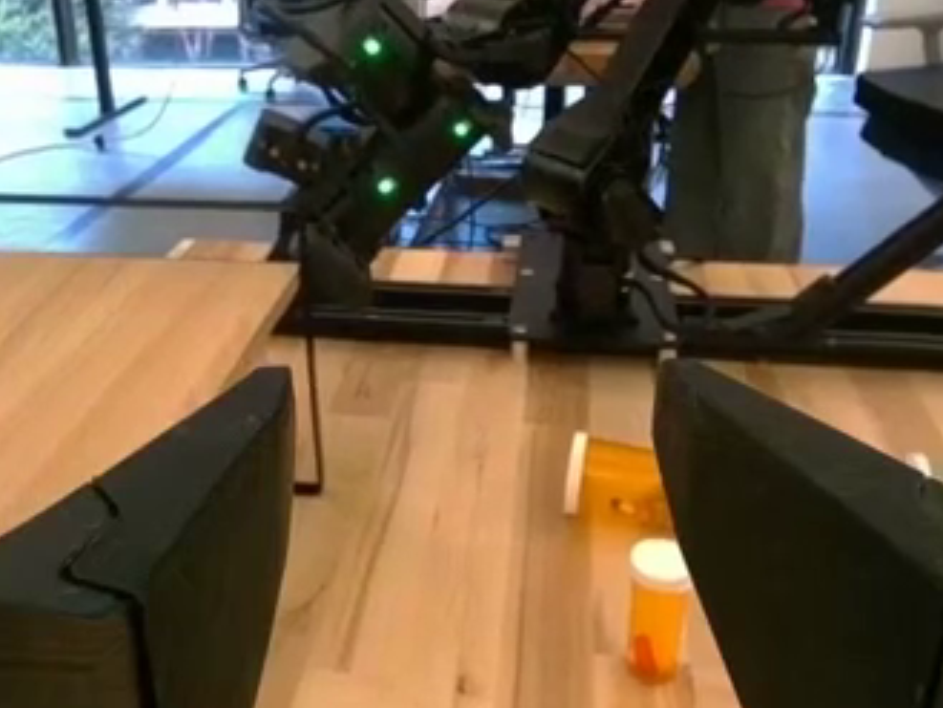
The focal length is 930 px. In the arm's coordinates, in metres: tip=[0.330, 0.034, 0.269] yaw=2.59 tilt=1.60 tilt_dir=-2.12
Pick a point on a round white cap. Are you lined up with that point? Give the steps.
Round white cap: at (580, 445)
Going straight down, the gripper lands: below the picture
Offset right in the picture ≈ 0.093 m
Offset up in the picture ≈ 0.358 m
Picture right, in the arm's axes = (cos(yaw), sin(yaw)) = (cos(2.59), sin(2.59)) = (-0.852, 0.524)
Picture up, in the arm's axes = (-sin(yaw), cos(yaw)) = (-0.524, -0.852)
Move = offset right * picture right + offset up * picture up = 0.093 * (-0.852, 0.524) + 0.358 * (-0.524, -0.852) = (-0.267, -0.256) m
Target = tip + move = (0.330, 0.034) + (-0.267, -0.256) = (0.063, -0.222) m
Distance to move = sqrt((-0.267)^2 + (-0.256)^2) = 0.370 m
Lined up (within 0.02 m)? 0.370 >= 0.02, so no
